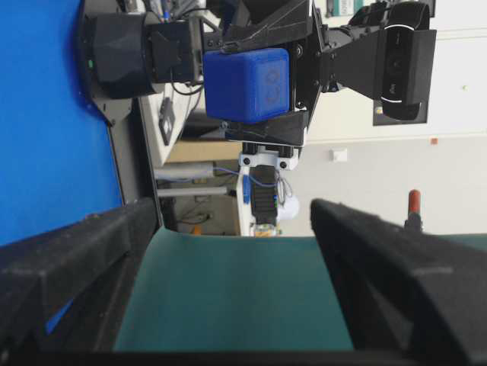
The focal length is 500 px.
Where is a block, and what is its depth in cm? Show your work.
Position in the image: (248, 85)
Edges: (205, 85), (289, 85)
Apparent span = 289 − 205 = 84 px
True span ≈ 5.2 cm
Distance from the camera = focal length × true span / apparent span = 500 × 5.2 / 84 = 31.0 cm
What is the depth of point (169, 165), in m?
3.312
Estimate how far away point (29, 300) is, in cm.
8.5
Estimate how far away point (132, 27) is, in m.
0.711
